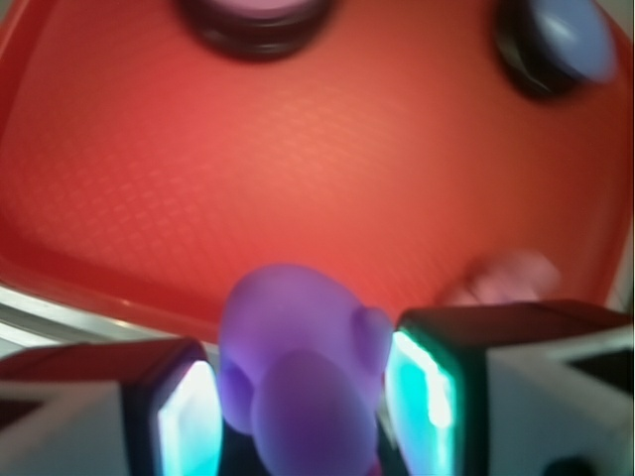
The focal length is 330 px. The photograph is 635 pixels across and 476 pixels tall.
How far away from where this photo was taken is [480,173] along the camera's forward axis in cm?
20.8

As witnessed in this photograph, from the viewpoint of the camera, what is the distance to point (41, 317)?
0.531ft

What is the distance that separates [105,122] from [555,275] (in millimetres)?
304

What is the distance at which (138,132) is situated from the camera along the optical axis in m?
0.169

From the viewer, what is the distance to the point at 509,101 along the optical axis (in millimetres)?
207

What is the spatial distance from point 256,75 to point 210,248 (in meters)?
0.099

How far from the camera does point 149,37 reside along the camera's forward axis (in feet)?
0.545

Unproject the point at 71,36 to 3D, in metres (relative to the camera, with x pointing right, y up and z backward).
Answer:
(-0.123, 0.110, -0.160)

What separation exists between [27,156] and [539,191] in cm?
31.3

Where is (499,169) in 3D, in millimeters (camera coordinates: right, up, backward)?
(131, 49, -210)

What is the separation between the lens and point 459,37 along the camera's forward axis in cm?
19.7

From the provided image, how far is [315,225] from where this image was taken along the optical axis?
193mm

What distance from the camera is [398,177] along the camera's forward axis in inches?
7.83

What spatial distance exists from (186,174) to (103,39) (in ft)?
0.275

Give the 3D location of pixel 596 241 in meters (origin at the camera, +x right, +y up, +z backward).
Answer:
(0.223, 0.001, -0.229)

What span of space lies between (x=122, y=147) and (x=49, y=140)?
3.8 centimetres

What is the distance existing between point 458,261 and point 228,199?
5.91 inches

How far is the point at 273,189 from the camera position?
7.35 inches
